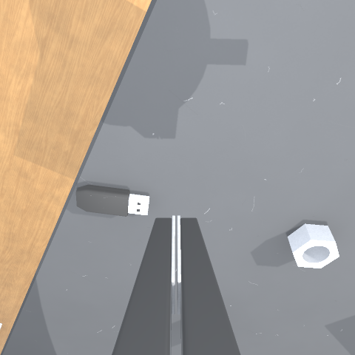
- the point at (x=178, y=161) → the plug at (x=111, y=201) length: 1.8 inches
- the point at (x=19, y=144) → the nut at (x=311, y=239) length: 44.4 inches
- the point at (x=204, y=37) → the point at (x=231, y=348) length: 4.7 inches
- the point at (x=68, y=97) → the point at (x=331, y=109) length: 38.1 inches
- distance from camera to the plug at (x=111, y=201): 7.4 inches
